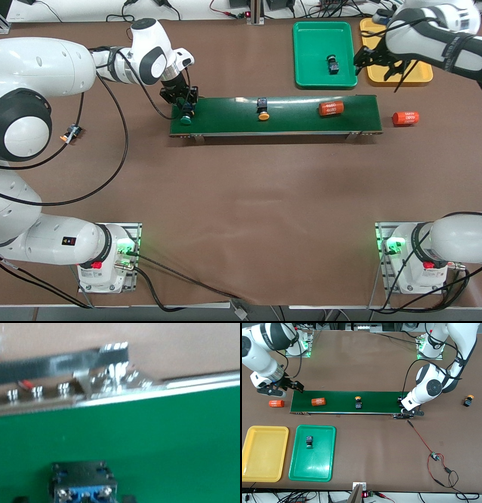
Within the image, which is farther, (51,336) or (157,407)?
(51,336)

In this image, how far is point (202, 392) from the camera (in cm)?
17.8

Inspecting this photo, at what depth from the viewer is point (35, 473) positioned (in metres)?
0.17

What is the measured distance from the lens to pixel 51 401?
15.8 centimetres

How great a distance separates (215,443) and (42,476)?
0.357ft

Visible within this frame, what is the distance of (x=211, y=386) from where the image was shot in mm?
179

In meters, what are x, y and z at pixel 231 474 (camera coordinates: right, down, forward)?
(0.073, 0.041, 0.201)

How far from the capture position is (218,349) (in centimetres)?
25.0

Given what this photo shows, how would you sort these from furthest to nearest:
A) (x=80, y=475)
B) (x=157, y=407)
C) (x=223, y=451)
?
1. (x=223, y=451)
2. (x=157, y=407)
3. (x=80, y=475)

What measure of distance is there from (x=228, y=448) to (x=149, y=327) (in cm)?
10.7

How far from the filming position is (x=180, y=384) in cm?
18.0

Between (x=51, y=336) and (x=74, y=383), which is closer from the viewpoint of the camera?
(x=74, y=383)

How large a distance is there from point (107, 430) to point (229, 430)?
0.257 ft

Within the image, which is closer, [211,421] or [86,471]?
[86,471]

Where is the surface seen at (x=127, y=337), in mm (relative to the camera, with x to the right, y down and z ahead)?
(5, -59, 226)

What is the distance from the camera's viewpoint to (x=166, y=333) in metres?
0.23

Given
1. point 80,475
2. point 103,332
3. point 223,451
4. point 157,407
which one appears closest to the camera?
point 80,475

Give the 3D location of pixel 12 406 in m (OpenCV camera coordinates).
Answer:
(-0.058, -0.004, 0.154)

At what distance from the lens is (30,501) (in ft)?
0.57

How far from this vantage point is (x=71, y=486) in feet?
0.46

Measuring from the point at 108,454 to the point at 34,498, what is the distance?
0.05 meters

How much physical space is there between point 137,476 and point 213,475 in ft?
0.17

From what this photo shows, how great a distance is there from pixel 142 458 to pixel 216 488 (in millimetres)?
58
